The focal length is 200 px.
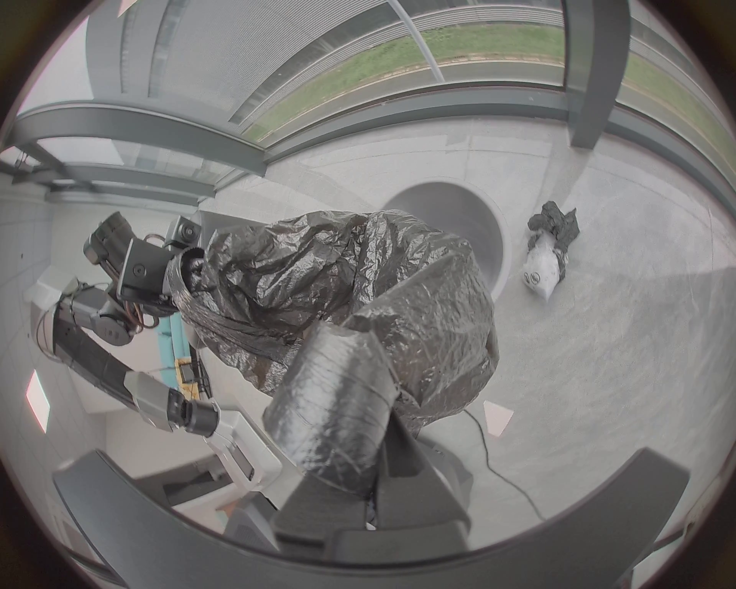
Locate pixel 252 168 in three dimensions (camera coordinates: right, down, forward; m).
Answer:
(-0.660, -0.729, 0.922)

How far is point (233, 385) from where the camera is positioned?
169.2 centimetres

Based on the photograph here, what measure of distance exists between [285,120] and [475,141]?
0.751 metres

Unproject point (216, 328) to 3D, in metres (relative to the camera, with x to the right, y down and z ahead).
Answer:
(-0.093, 0.020, 0.104)

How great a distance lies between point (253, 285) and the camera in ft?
0.375

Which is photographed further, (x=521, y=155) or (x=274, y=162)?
(x=274, y=162)

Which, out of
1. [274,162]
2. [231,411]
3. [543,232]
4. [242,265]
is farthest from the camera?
[274,162]

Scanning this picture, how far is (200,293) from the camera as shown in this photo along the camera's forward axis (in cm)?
9.7

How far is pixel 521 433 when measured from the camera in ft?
1.174

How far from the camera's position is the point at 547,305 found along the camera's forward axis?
33.8cm

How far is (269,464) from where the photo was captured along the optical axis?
28.3cm

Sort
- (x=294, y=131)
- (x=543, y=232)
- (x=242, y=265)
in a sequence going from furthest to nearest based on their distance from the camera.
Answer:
(x=294, y=131), (x=543, y=232), (x=242, y=265)

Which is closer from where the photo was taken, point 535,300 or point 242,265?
point 242,265

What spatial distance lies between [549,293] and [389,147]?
0.579 m

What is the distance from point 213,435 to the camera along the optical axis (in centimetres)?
33.0

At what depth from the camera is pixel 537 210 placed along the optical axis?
33.0cm

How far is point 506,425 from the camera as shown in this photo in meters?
0.381

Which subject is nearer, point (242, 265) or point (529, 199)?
point (242, 265)

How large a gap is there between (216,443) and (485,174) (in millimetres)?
904

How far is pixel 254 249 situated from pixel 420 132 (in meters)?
0.612

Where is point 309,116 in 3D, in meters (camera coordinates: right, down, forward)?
(-0.229, -0.710, 0.603)

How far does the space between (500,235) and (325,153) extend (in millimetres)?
766
